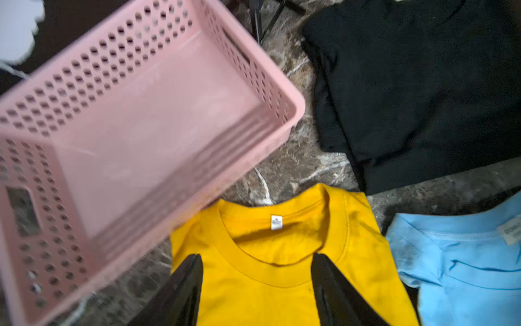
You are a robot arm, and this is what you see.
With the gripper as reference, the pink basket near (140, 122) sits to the left.
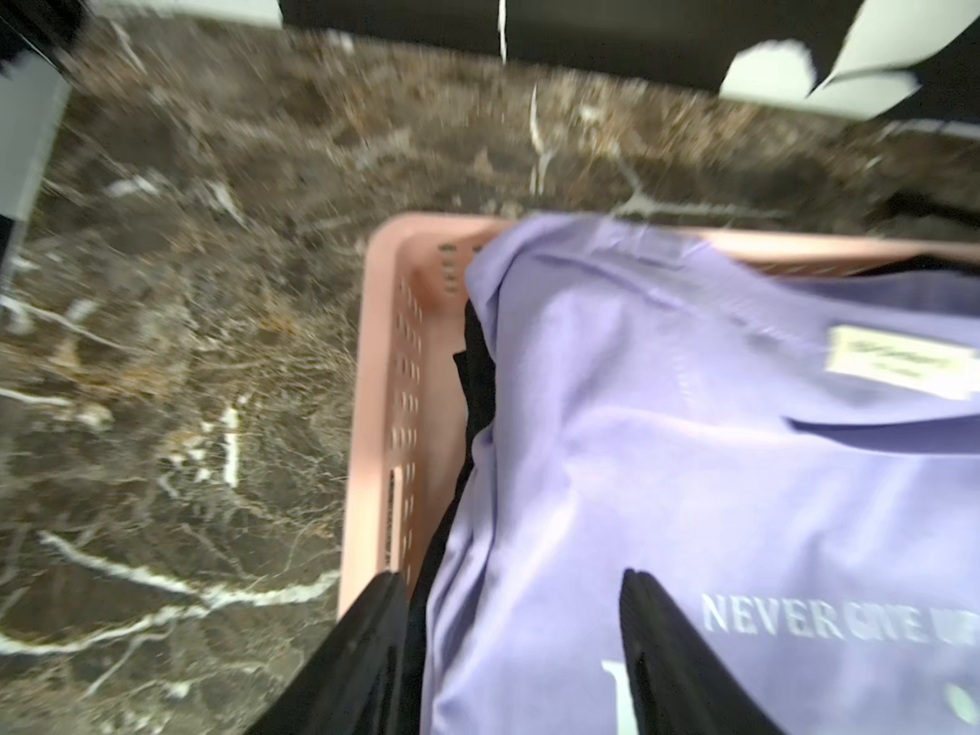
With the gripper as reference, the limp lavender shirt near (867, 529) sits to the right.
